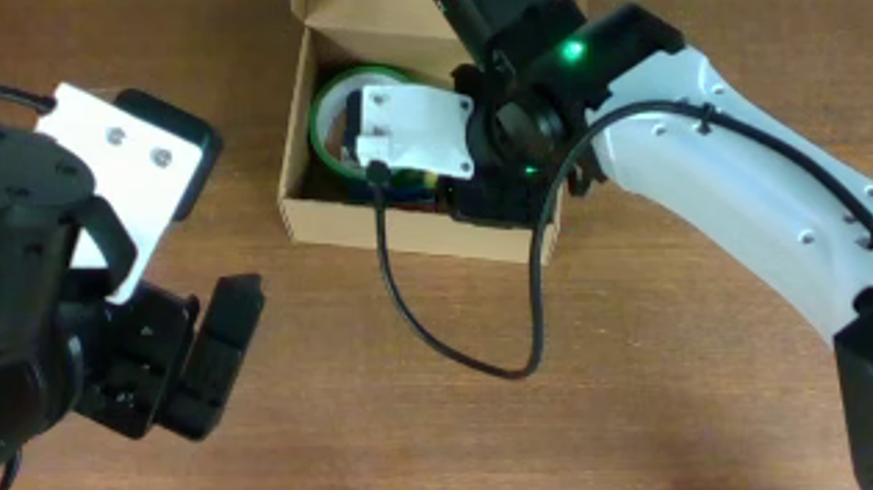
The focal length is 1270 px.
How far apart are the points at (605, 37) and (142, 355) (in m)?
0.273
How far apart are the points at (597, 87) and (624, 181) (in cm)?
4.9
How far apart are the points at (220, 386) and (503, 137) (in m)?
0.269
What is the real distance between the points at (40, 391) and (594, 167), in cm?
29.5
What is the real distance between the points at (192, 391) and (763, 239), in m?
0.245
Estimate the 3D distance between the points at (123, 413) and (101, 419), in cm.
1.0
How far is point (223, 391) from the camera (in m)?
0.518
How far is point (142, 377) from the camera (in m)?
0.501
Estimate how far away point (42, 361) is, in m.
0.447
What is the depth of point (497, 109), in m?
0.745
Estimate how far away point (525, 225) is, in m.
0.780
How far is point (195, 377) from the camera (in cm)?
51.9
